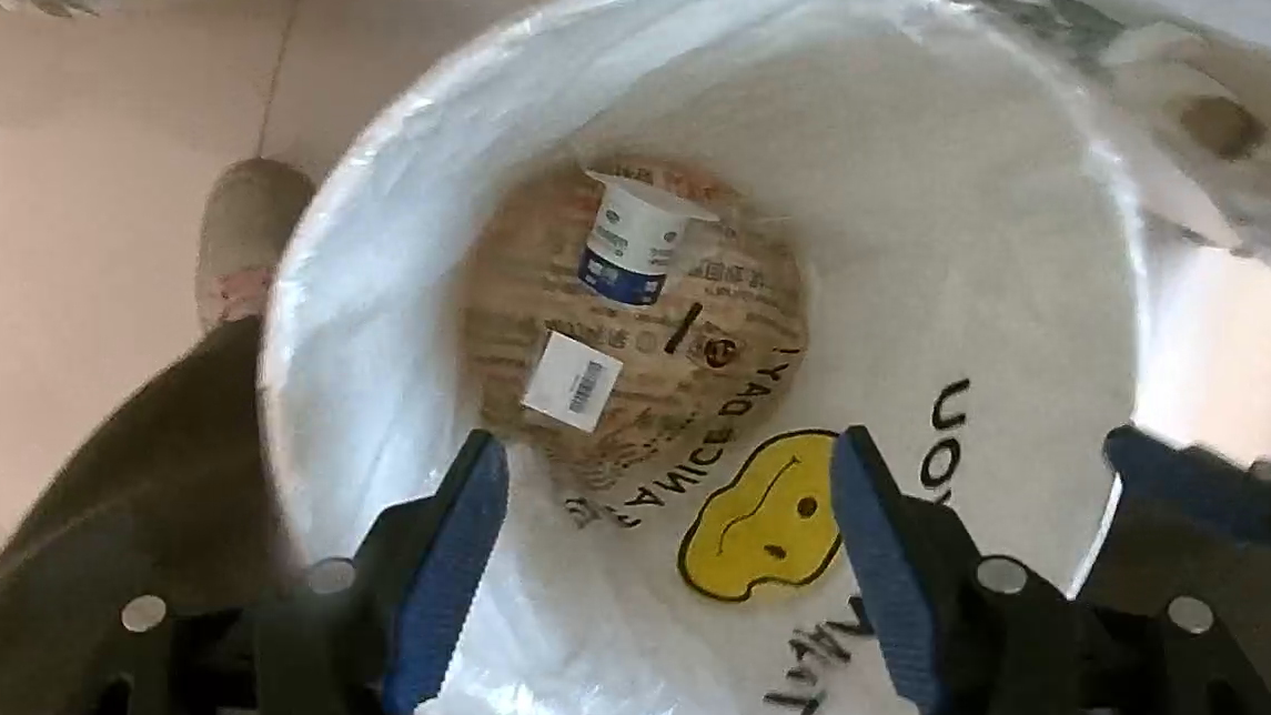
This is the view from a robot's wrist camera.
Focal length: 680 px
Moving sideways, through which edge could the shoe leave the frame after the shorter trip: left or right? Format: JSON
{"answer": "left"}
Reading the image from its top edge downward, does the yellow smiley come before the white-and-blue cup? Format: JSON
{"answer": "no"}
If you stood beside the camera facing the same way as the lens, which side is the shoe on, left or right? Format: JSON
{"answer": "left"}
